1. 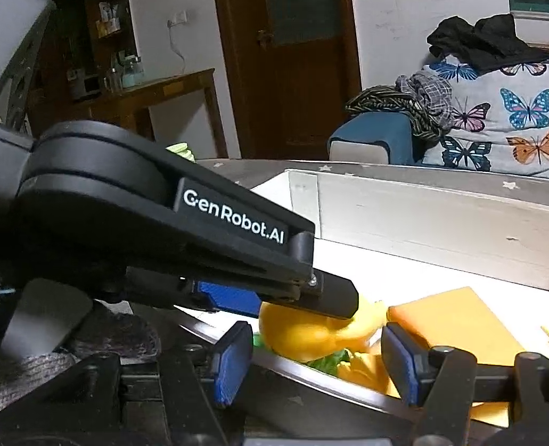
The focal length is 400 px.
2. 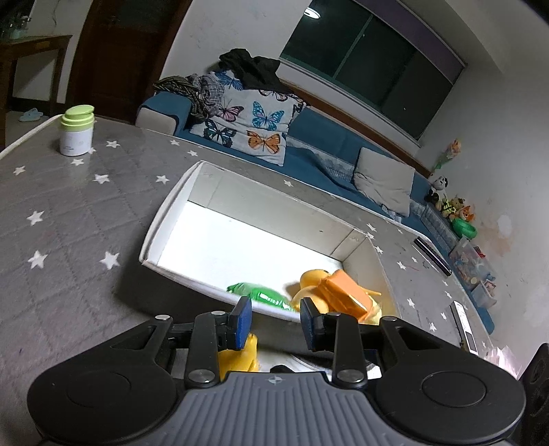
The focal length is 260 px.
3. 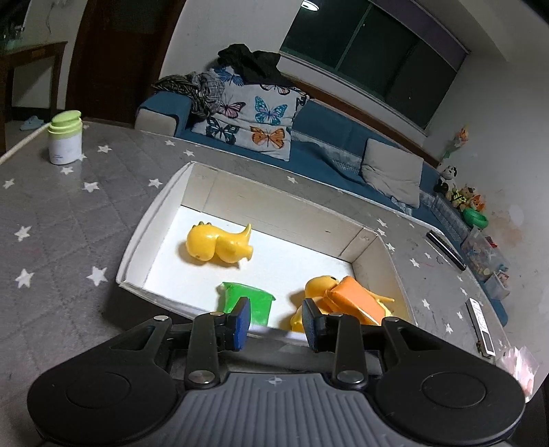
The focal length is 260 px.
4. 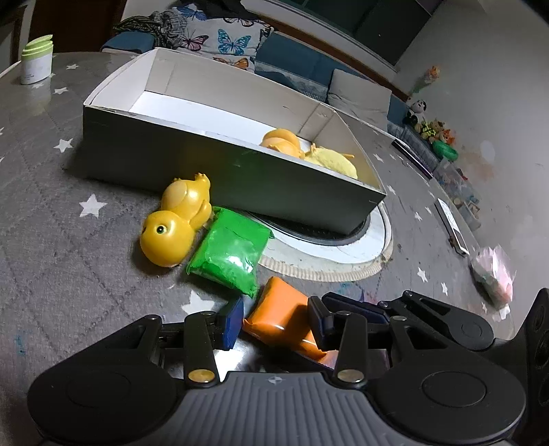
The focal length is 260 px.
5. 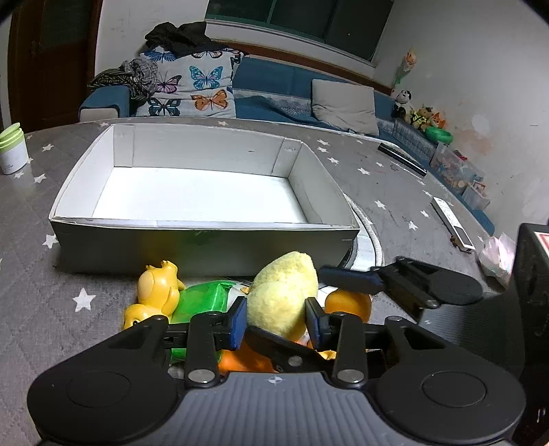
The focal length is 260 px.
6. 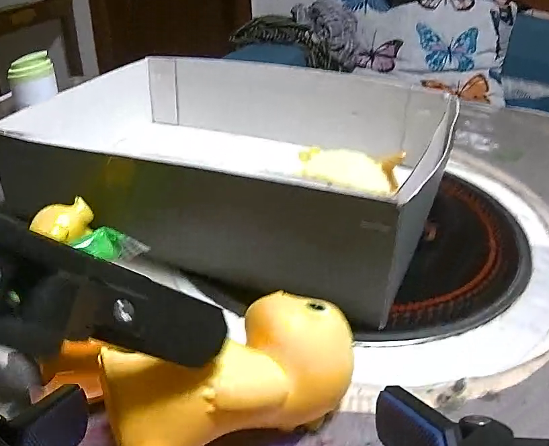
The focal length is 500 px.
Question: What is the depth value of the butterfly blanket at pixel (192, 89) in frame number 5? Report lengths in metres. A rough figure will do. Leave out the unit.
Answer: 1.28

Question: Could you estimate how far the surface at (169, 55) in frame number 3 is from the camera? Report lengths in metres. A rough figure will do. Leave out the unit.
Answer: 1.39

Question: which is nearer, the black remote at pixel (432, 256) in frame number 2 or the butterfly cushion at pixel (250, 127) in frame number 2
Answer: black remote

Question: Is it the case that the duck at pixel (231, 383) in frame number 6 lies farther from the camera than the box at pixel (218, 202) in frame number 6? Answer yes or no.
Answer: no

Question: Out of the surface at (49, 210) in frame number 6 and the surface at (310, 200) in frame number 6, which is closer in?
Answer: surface at (310, 200) in frame number 6

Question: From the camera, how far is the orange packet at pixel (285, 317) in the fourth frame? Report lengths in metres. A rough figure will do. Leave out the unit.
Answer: 0.15

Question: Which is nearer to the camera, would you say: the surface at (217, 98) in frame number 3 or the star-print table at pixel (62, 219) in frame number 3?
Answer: star-print table at pixel (62, 219) in frame number 3

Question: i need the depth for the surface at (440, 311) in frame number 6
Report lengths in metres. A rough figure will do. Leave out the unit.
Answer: 0.25

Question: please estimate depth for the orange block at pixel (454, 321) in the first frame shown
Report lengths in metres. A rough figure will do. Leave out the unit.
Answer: 0.15

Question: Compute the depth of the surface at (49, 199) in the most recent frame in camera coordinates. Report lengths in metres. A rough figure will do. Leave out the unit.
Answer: 0.31

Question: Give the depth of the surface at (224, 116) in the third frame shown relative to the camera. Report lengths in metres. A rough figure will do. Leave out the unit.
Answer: 1.36

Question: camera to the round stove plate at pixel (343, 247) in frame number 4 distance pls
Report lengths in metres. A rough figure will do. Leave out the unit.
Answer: 0.28

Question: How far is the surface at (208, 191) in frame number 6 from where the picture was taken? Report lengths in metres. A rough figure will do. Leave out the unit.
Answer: 0.24

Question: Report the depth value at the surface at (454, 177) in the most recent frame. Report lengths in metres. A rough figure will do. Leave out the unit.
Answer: 0.39

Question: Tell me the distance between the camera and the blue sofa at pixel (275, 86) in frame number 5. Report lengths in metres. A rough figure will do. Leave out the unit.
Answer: 1.70

